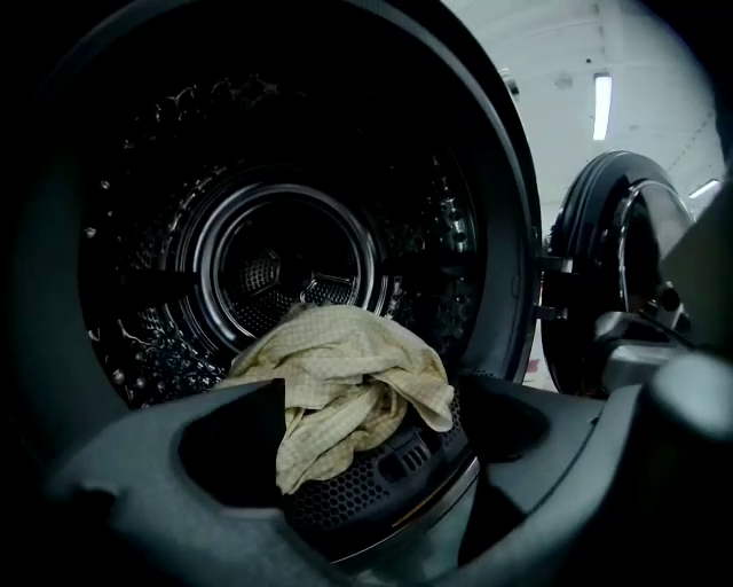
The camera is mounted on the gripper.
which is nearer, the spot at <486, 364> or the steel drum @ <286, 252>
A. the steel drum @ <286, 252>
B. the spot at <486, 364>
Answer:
B. the spot at <486, 364>
